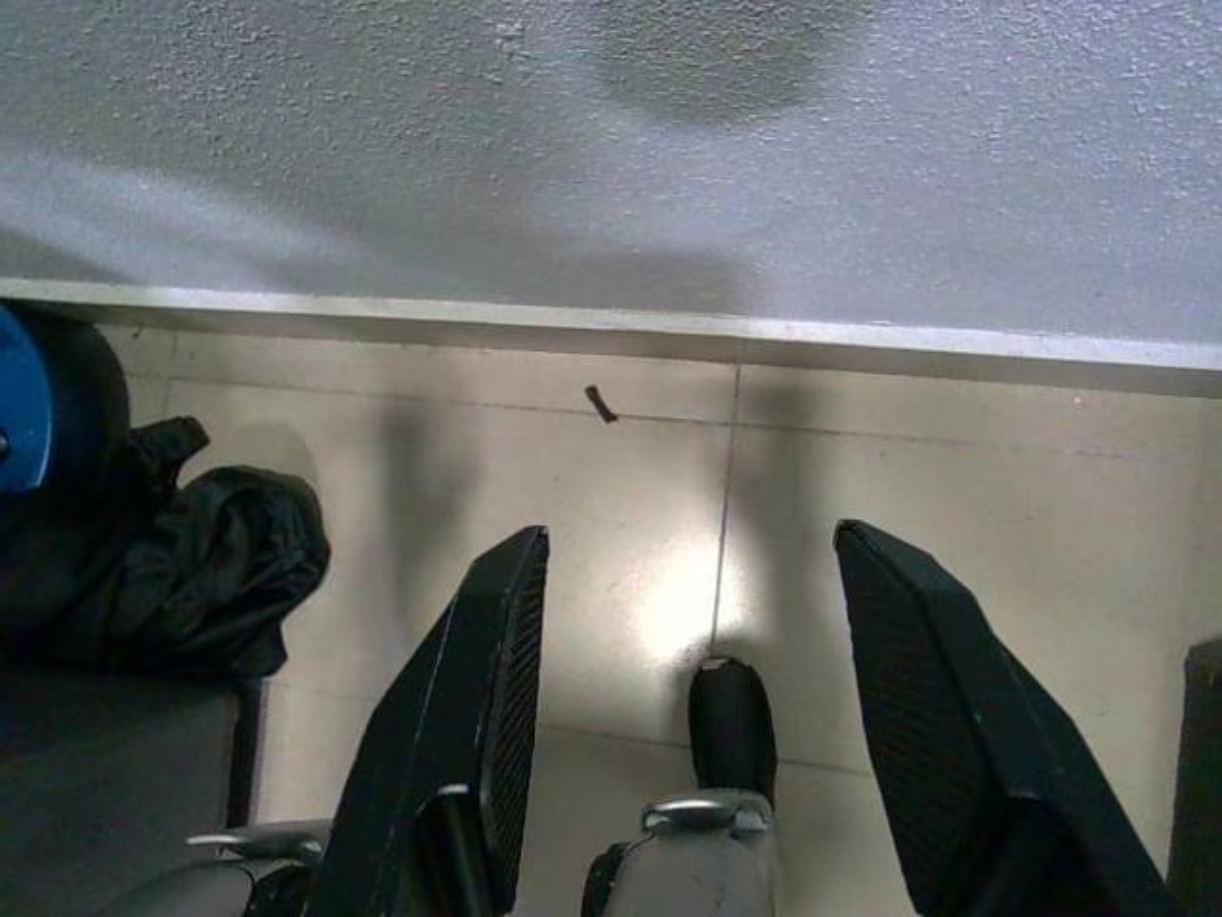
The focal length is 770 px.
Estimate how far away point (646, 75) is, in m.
0.280
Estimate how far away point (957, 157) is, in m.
0.315
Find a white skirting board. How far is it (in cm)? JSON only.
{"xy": [1169, 367], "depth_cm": 55.4}
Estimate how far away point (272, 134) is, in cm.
35.5
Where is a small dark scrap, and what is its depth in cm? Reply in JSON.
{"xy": [608, 415], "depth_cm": 71.1}
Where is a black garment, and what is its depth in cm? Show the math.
Location: (142, 574)
Edge pixels: (165, 423), (165, 673)
Size in pixels = 673 − 423 = 250 px
True size ≈ 24.2 cm
Depth = focal length × true size ÷ size in pixels = 770 × 24.2 ÷ 250 = 74.5 cm
